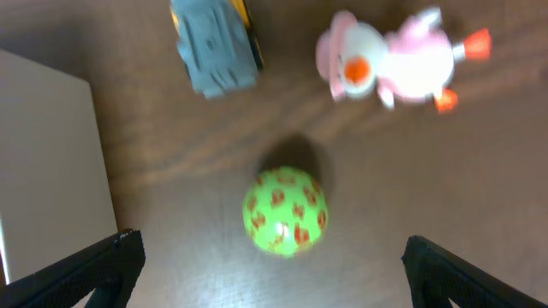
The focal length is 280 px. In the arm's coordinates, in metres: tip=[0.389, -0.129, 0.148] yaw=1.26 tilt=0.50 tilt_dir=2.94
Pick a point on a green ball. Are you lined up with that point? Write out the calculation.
Green ball: at (286, 216)
Where the gripper would land: (280, 214)
Offset right in the image ~ 0.004 m
Offset up in the image ~ -0.001 m
Image right, in the arm's axes = (cos(yaw), sin(yaw)) = (cos(1.26), sin(1.26)) = (0.306, 0.952)
Image up, in the arm's axes = (-sin(yaw), cos(yaw)) = (-0.952, 0.306)
Move = offset right * image right + offset up * image up = 0.004 * (0.306, 0.952) + (-0.001) * (-0.952, 0.306) = (0.002, 0.004) m
New position = tip + move = (0.389, -0.129) + (0.002, 0.004) = (0.391, -0.125) m
Length of the move = sqrt(0.002**2 + 0.004**2) = 0.004 m
Lined up (within 0.02 m)? 0.004 < 0.02, so yes
